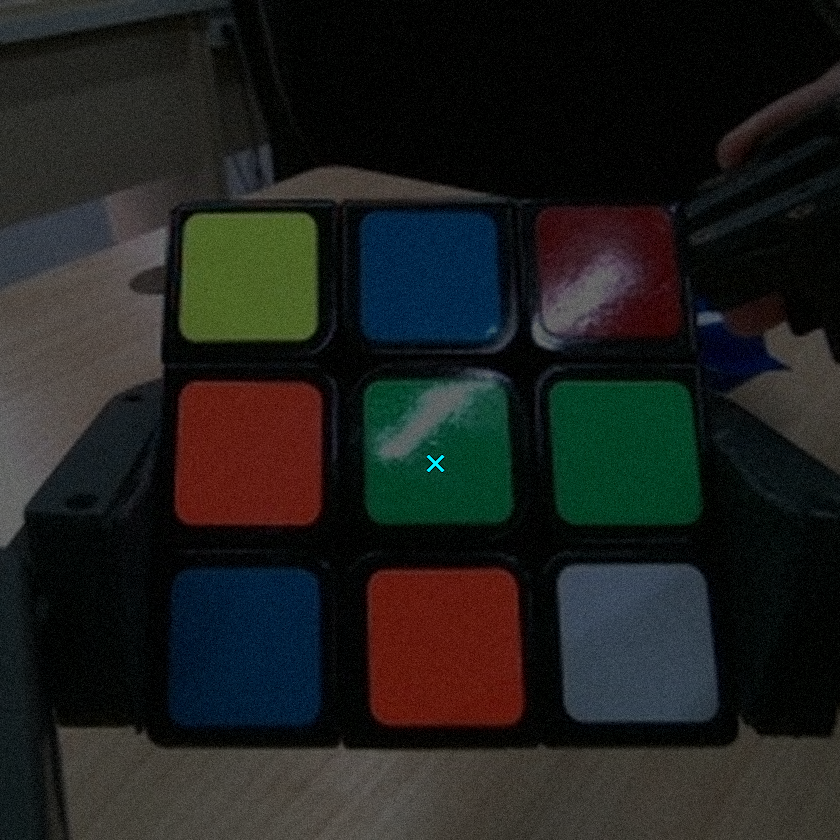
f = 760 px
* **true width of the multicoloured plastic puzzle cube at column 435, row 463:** 0.062 m
